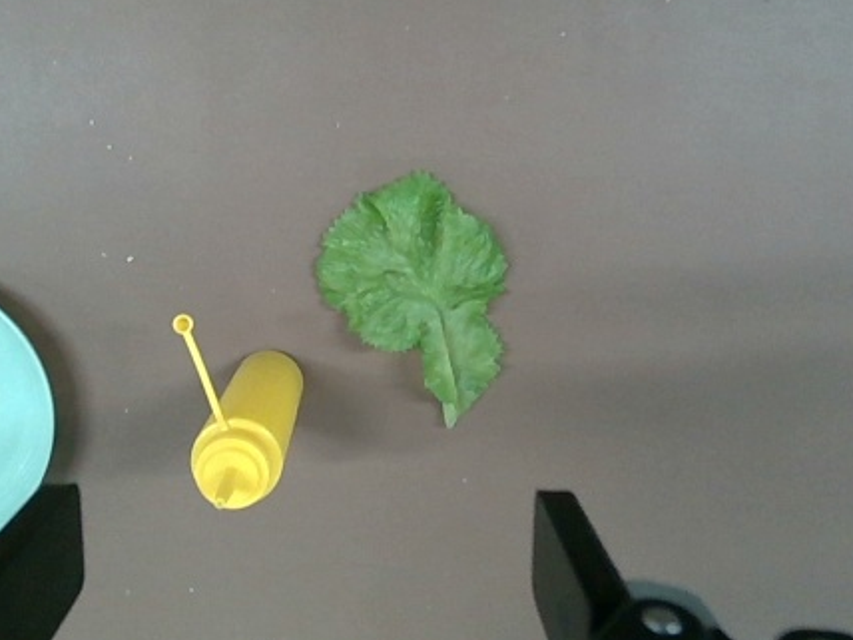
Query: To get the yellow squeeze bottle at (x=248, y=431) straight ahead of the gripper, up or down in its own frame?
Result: down
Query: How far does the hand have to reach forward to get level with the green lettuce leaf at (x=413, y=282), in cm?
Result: 35.7
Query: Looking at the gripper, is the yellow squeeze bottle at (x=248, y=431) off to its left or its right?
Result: left
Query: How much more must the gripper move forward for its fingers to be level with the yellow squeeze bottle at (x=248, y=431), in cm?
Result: 22.7
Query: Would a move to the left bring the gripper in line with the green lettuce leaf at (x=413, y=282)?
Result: no
